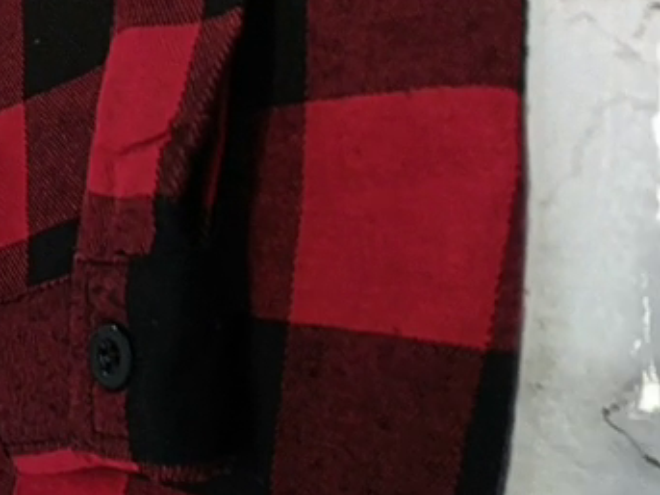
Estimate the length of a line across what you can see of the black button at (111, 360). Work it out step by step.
Actual span ≈ 1.2 cm
Edge pixels: (111, 324), (111, 390)
Apparent span = 390 - 324 = 66 px
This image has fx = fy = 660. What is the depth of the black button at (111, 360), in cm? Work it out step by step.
Depth = focal length · actual span / apparent span = 660 · 1.2 / 66 = 12.0 cm
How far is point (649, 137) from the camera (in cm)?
9.0
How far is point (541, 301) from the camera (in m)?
0.10
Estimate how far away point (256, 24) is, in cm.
11.5
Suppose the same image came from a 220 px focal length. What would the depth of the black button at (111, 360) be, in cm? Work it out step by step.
Depth = focal length · actual span / apparent span = 220 · 1.2 / 66 = 4.0 cm
